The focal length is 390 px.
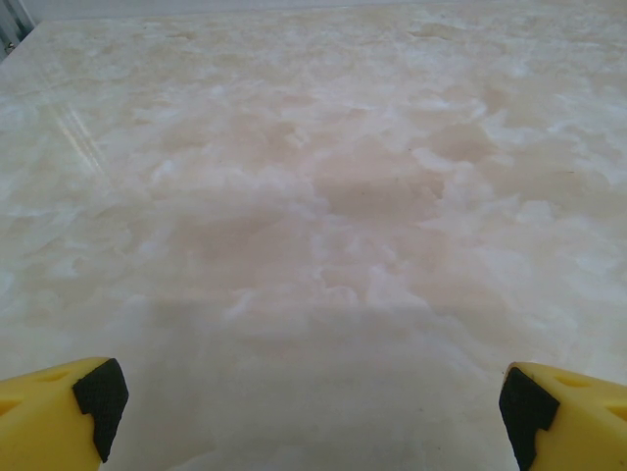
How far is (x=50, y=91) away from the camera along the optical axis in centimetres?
28.9

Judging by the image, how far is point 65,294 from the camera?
178 mm

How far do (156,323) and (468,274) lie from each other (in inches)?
5.55

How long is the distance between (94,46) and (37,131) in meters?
0.12

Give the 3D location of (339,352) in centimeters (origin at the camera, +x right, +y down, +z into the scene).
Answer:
(1.3, 4.6, 15.5)

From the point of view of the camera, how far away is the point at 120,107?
27.1 cm

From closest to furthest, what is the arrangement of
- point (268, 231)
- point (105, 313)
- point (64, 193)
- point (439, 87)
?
point (105, 313), point (268, 231), point (64, 193), point (439, 87)

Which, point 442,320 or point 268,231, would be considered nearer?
point 442,320

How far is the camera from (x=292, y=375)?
151 mm

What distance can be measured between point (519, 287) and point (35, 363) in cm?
20.9

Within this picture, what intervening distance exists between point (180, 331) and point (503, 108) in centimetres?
23.6

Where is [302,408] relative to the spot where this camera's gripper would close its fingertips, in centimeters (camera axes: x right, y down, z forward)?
(-0.3, 2.9, 4.9)

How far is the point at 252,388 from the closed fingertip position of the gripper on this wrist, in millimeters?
63

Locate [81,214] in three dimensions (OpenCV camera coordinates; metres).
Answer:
(-0.123, -0.013, 0.209)

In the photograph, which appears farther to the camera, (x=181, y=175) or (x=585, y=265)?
(x=181, y=175)

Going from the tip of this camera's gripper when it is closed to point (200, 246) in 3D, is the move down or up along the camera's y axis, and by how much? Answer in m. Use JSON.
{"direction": "up", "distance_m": 0.030}

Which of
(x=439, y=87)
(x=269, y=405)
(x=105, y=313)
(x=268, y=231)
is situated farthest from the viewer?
(x=439, y=87)

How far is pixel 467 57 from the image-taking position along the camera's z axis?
0.29 metres

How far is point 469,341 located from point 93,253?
180 millimetres

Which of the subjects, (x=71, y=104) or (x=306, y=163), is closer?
(x=306, y=163)

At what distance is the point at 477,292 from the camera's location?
6.63 inches

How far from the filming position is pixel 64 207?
0.21m

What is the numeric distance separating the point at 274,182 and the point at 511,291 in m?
0.13

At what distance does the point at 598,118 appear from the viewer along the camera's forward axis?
238mm

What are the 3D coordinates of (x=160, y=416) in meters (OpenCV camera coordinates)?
(-0.055, 0.067, 0.143)

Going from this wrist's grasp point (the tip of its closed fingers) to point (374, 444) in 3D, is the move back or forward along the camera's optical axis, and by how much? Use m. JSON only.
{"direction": "forward", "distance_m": 0.041}

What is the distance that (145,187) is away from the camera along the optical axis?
220 mm
